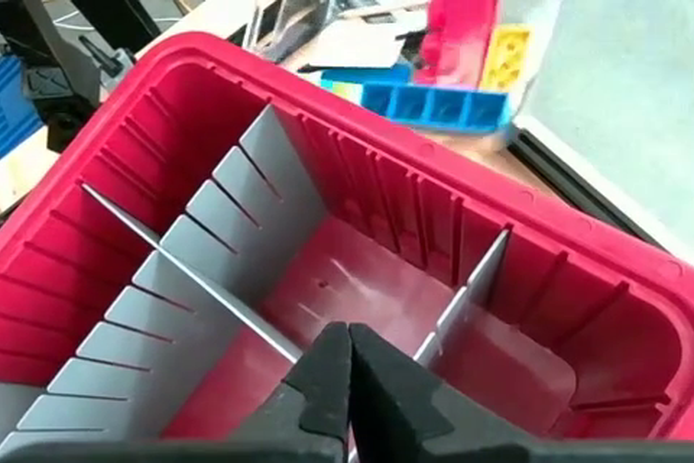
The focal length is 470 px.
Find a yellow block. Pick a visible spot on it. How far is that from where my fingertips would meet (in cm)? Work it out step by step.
Where the fingertips would meet: pixel (350, 341), depth ≈ 10.9 cm
Yellow block: pixel (508, 45), depth ≈ 50.6 cm
Forward = object depth − fingertip depth = 50.6 − 10.9 = 39.7 cm
Right of the fingertips ≈ 21.0 cm
Down from the fingertips ≈ -25.4 cm
Distance = √(forward² + right² + down²) = √(39.7² + 21.0² + (-25.4)²) = 51.6 cm
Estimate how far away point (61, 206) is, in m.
0.36
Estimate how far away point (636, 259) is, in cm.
23.3
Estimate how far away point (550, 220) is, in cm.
25.2
